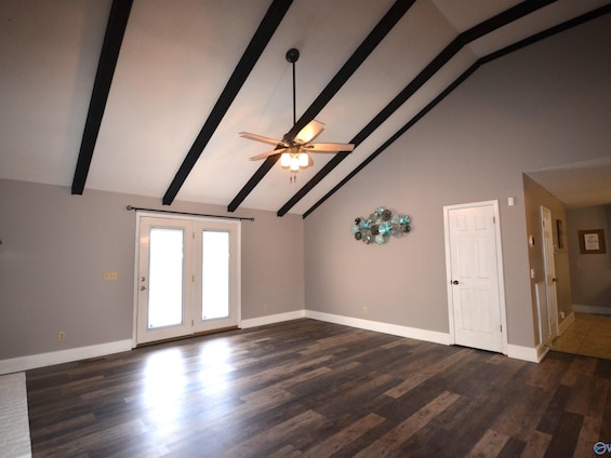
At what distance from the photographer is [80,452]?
224cm

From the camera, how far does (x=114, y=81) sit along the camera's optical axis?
325 centimetres

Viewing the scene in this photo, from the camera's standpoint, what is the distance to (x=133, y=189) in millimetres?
4866

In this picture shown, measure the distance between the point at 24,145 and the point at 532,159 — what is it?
6.56 metres

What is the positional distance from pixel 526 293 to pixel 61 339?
6.46 metres

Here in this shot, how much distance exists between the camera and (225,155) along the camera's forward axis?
477cm

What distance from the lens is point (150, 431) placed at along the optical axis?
2.51m

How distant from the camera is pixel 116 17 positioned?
2.63 m

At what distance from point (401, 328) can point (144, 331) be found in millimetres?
4385

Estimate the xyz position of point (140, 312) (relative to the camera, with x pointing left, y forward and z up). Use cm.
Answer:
(271, 492, -137)

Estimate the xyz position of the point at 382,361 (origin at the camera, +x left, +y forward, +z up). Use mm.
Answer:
(-1034, 4251, -1801)

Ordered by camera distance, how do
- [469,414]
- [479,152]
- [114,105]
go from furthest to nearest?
[479,152], [114,105], [469,414]

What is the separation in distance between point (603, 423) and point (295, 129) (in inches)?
168

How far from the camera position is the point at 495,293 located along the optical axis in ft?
15.1

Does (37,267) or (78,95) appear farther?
(37,267)

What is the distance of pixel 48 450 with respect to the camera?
224cm

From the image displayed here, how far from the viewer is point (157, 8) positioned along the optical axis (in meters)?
2.78

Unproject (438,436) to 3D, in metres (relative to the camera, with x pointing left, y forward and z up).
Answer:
(-1.05, 2.51, -1.66)

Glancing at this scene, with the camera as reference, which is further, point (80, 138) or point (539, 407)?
point (80, 138)

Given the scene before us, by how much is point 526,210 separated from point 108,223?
6.16m

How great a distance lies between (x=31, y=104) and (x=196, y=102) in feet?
5.62

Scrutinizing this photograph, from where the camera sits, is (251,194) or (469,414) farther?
(251,194)

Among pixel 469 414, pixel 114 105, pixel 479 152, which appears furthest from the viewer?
pixel 479 152
